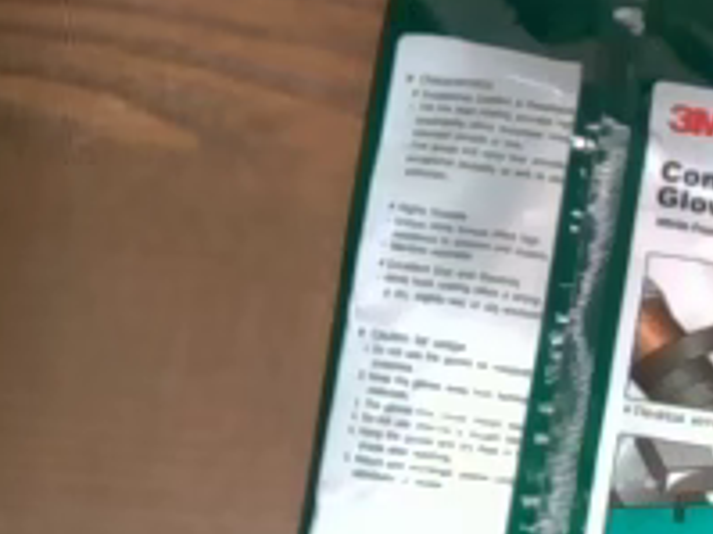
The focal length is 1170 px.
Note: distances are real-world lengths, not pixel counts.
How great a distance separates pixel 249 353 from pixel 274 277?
0.02 metres

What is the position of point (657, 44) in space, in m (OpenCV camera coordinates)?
(0.079, -0.059, 0.303)

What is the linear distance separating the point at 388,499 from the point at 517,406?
0.04 meters

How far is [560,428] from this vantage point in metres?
0.29

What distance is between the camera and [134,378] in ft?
1.04

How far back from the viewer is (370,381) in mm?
297

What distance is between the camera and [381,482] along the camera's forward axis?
0.957 ft

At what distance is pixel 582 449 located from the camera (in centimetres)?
28.6

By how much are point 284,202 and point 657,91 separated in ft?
0.33

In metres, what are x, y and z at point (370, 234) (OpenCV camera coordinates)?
(0.005, -0.008, 0.304)

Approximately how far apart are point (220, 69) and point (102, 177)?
41 mm

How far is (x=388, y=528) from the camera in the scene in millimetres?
289

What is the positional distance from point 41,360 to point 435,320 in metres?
0.10

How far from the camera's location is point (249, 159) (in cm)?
32.2

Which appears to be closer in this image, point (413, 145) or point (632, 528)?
point (632, 528)

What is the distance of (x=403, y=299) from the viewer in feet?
0.98

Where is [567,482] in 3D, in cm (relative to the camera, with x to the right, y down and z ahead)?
(5.2, 5.3, 28.5)

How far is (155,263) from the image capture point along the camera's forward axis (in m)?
0.32

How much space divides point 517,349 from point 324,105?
8.4cm
